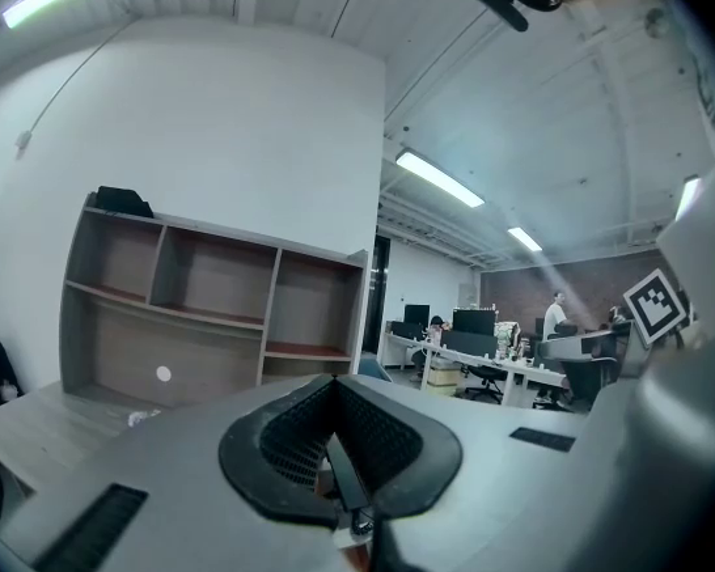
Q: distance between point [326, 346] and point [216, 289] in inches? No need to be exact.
approx. 16 inches
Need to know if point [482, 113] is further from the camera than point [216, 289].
yes
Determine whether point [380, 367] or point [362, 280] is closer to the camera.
point [362, 280]
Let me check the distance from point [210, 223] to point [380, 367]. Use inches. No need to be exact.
approx. 50 inches
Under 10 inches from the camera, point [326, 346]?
no
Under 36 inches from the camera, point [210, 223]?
yes
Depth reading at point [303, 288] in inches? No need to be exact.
approx. 25 inches
